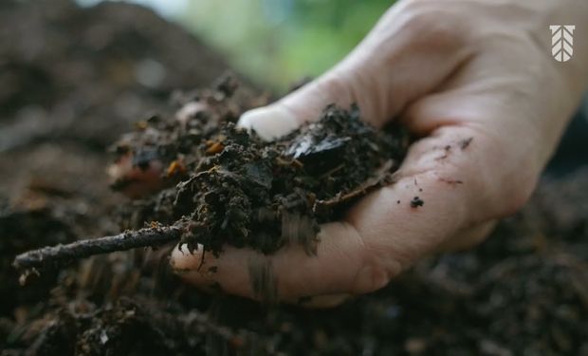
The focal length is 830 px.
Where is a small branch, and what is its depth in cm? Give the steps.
Position in the image: (96, 247)
Edges: (12, 264), (179, 230)
Span in pixels = sqrt((179 - 12)**2 + (264 - 230)**2) = 170 px
Actual span ~ 4.3 cm
Distance from the camera = focal length * actual span / span in pixels = 830 * 4.3 / 170 = 21.0 cm
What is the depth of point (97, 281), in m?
0.262
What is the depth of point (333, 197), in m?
0.226
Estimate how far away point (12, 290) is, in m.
0.265
